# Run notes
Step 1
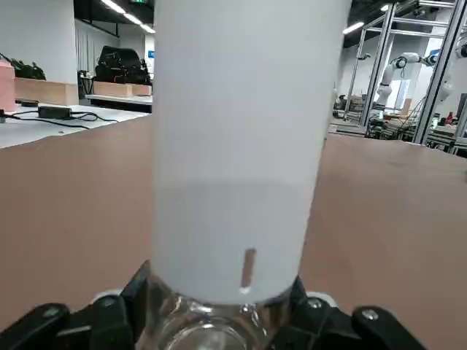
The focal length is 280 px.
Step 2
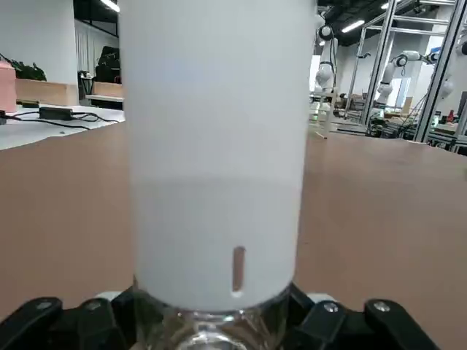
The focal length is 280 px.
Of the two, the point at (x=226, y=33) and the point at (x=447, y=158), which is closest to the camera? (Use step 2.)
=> The point at (x=226, y=33).
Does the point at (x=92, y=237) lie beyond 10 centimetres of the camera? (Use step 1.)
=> Yep.
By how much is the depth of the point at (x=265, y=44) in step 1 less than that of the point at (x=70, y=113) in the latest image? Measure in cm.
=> 82.1 centimetres.
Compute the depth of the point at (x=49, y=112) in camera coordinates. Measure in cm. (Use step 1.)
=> 88.2 centimetres.
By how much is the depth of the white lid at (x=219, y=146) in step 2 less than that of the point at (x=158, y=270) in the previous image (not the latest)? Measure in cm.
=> 2.6 centimetres.
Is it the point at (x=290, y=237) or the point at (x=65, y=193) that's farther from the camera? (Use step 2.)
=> The point at (x=65, y=193).
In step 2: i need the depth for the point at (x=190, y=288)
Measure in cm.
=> 9.0 centimetres.
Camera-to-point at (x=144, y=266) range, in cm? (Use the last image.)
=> 9.4 centimetres.
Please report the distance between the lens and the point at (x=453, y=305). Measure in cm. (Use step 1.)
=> 21.3 centimetres.
